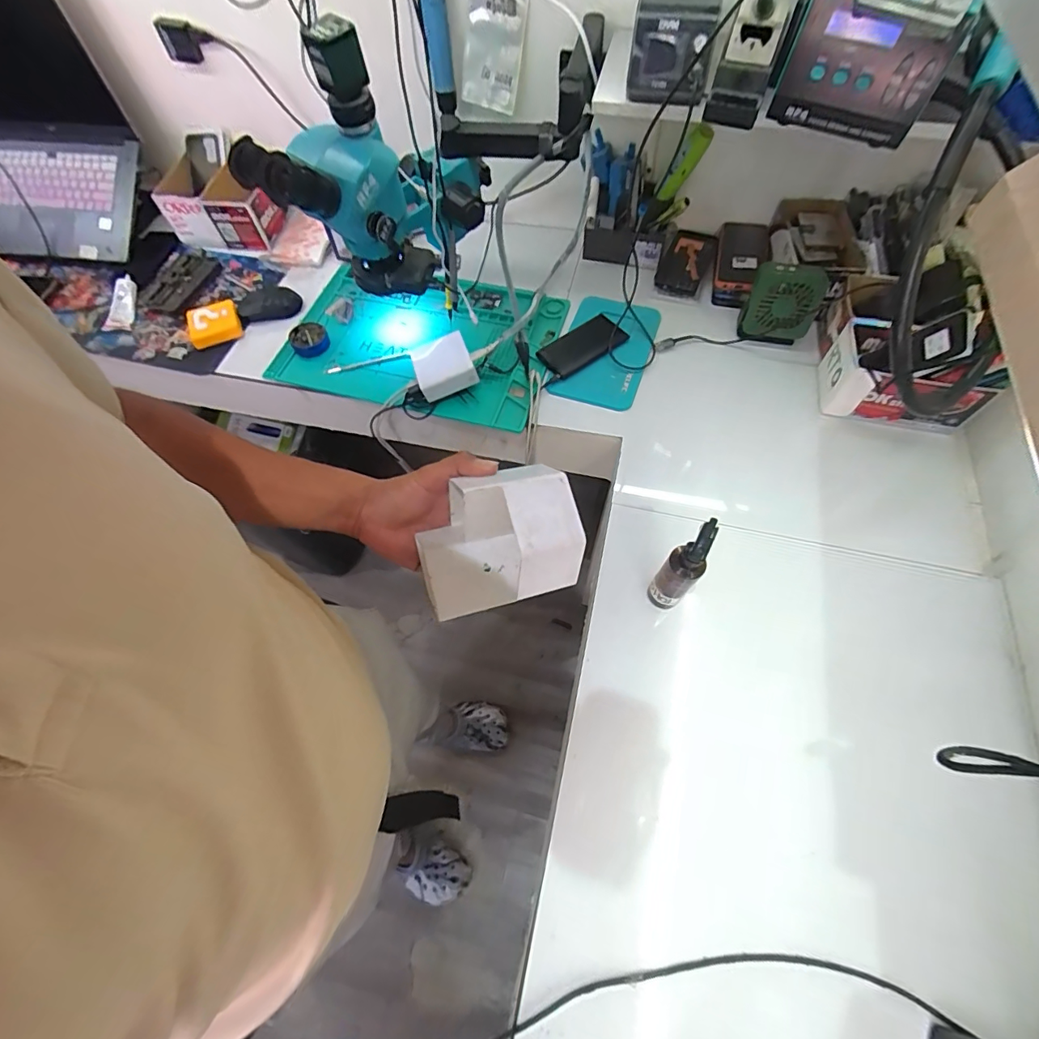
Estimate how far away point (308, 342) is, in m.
0.782
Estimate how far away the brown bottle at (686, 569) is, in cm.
52.0
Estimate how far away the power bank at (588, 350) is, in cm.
76.3
